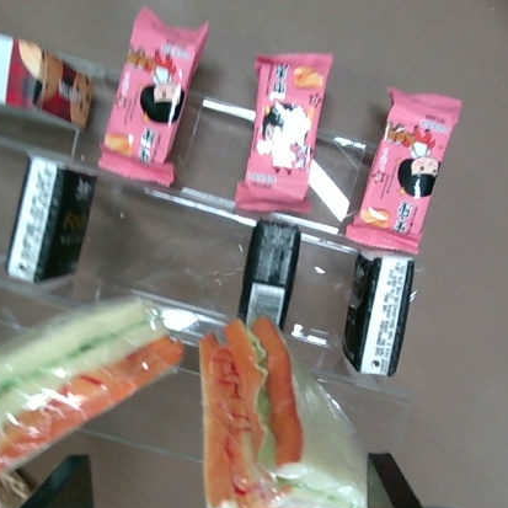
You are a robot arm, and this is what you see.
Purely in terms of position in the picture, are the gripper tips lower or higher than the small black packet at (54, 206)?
lower
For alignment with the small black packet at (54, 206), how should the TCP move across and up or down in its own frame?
left: 116 mm, then up: 90 mm
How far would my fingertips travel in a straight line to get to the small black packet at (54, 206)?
202 mm
